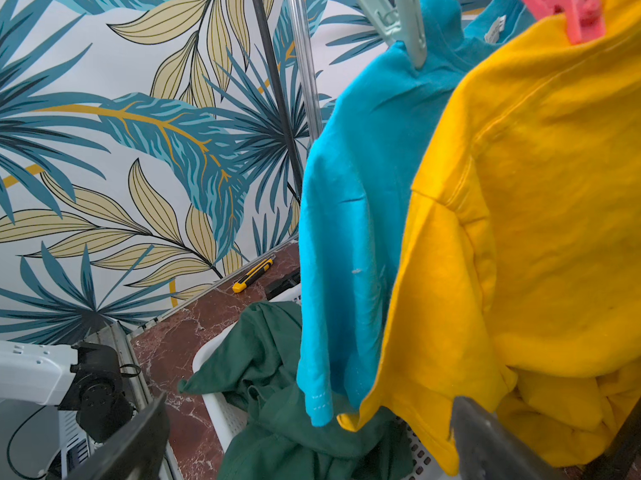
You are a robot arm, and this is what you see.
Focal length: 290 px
**For the fingers to point straight at the turquoise shirt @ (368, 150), how much horizontal and vertical travel is needed?**
right by 3.3 cm and up by 6.2 cm

**Is the fingertip distance to the pale teal clothespin shorter than 10 cm? Answer yes or no.**
no

**What is the projected distance from the fingertips to the turquoise shirt along the approach direction?**
about 11.1 cm

